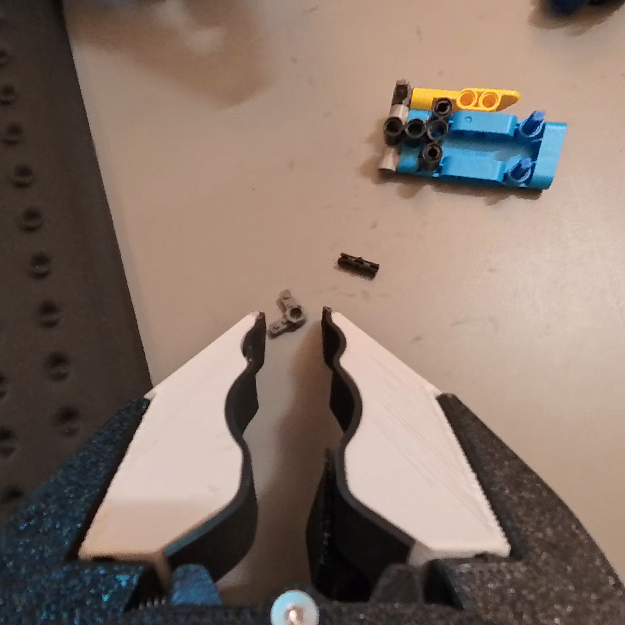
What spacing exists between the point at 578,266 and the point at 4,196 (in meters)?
0.23

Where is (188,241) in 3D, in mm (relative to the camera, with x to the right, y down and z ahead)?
(-55, -29, 181)

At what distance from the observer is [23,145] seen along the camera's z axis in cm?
17.9

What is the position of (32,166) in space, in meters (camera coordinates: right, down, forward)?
(-0.119, -0.060, 0.176)

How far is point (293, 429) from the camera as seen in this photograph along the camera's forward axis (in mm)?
151

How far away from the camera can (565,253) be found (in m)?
0.16

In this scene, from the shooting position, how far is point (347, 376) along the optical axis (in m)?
0.10

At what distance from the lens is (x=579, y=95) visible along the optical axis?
0.574 ft

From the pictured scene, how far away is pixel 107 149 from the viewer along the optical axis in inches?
7.92

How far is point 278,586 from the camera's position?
13.4 cm

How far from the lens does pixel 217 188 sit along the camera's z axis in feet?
0.61

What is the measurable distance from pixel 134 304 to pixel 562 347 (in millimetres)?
169

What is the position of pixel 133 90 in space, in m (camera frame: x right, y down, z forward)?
(-0.088, -0.106, 0.209)

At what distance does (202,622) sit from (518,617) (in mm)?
42

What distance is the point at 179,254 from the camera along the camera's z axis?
0.589 feet
